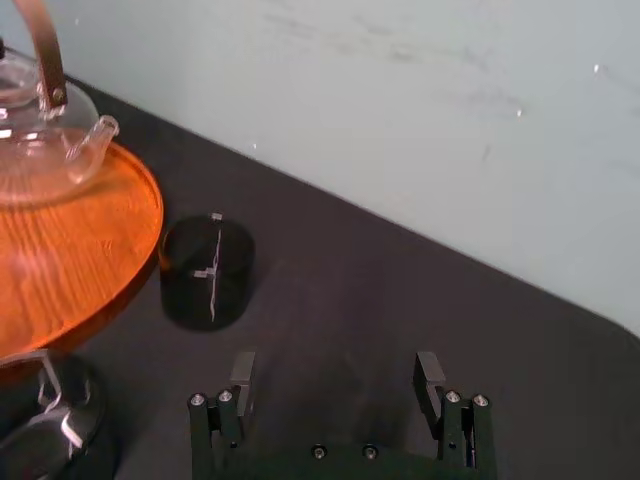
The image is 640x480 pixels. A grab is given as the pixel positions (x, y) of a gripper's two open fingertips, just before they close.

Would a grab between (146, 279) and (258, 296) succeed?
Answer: Yes

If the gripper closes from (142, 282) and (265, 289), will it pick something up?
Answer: Yes

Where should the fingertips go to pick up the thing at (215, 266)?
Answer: [[144, 270], [266, 274]]

